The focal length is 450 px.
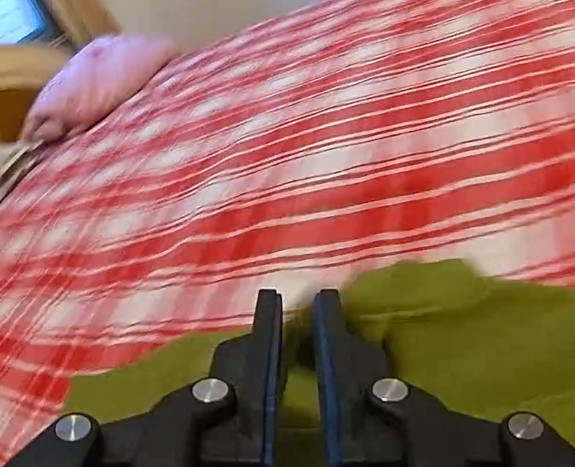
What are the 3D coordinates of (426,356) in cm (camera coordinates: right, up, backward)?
(8.4, -7.6, -25.6)

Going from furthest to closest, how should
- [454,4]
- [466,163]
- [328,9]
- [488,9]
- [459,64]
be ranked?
[328,9], [454,4], [488,9], [459,64], [466,163]

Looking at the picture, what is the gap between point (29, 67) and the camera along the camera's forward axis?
1.516m

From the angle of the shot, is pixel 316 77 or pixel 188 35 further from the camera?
pixel 188 35

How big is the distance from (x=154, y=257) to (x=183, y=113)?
48.2 cm

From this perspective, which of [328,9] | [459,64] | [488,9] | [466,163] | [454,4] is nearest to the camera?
[466,163]

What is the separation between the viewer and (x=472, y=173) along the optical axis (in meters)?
0.373

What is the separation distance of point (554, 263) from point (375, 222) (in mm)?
165

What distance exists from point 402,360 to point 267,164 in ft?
1.109

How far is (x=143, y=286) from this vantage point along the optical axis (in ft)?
1.550

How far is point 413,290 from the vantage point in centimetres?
28.6

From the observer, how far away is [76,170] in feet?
3.127

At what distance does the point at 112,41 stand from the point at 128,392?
1.587m

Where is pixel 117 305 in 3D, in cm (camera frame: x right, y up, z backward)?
(-18.9, -8.4, -47.1)

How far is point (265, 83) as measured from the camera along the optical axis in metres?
0.815

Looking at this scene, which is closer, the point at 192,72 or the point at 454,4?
the point at 454,4

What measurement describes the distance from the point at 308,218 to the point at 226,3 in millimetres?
2116

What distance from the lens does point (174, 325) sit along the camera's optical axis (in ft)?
1.322

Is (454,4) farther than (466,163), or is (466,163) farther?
(454,4)

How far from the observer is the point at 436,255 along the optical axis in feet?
1.079

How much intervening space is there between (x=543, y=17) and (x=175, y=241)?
0.610 m

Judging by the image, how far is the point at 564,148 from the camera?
336 millimetres

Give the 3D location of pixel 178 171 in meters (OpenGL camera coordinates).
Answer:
(-0.169, 0.094, -0.675)
